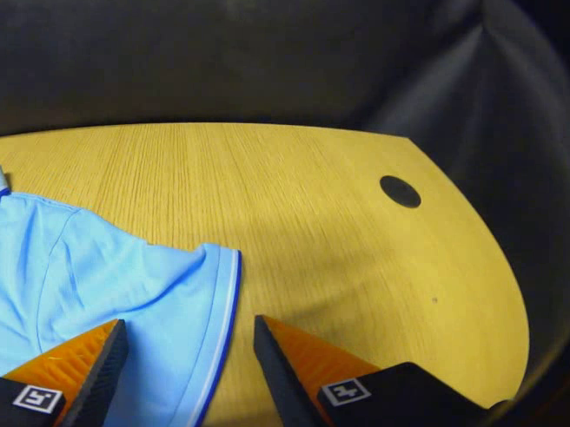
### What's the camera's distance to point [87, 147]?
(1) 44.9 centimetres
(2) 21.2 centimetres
(2) 21.2 centimetres

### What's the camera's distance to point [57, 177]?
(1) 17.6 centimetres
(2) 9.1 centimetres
(1) 17.6 centimetres

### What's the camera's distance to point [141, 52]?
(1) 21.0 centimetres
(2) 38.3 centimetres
(1) 21.0 centimetres

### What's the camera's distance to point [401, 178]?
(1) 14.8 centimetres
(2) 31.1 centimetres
(2) 31.1 centimetres

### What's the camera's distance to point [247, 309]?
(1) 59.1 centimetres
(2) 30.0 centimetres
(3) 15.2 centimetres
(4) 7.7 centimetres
(3) 15.2 centimetres

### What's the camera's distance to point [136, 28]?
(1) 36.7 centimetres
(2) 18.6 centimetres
(2) 18.6 centimetres

